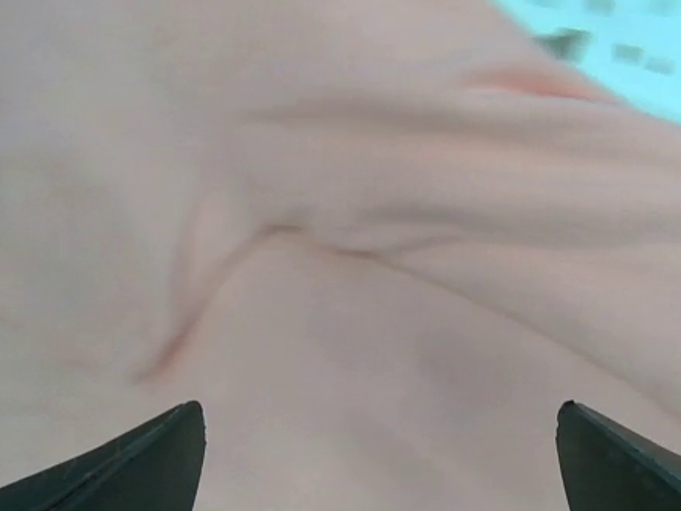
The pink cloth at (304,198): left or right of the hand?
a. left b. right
a. left
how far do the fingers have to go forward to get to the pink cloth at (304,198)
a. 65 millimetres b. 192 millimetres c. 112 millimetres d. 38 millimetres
c. 112 millimetres
